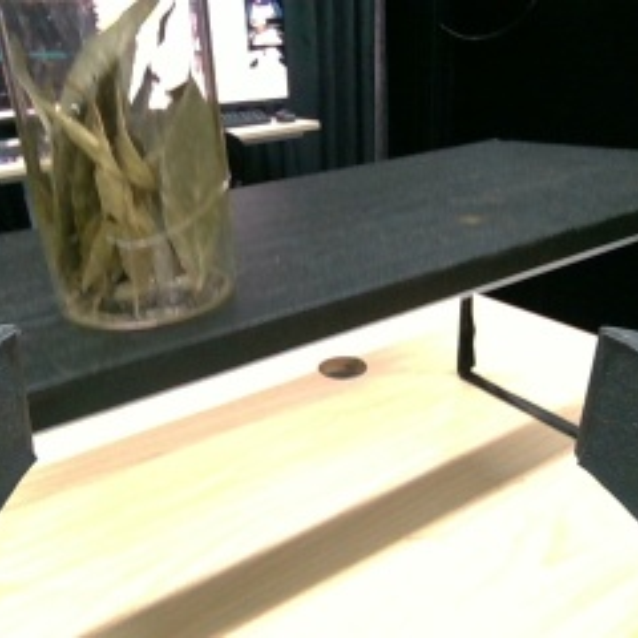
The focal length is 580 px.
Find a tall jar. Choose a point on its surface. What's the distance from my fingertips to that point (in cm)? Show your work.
Where the fingertips would meet: at (301, 357), depth: about 11.4 cm
Tall jar: at (110, 73), depth: about 15.6 cm
Ahead = object depth - fingertip depth = 15.6 - 11.4 = 4.2 cm
Right of the fingertips: about -4.8 cm
Down from the fingertips: about -7.4 cm
Distance = sqrt(ahead^2 + right^2 + down^2) = sqrt(4.2^2 + (-4.8)^2 + (-7.4)^2) = 9.8 cm
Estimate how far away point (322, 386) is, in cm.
56.3
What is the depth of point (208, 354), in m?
0.18
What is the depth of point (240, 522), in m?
0.40
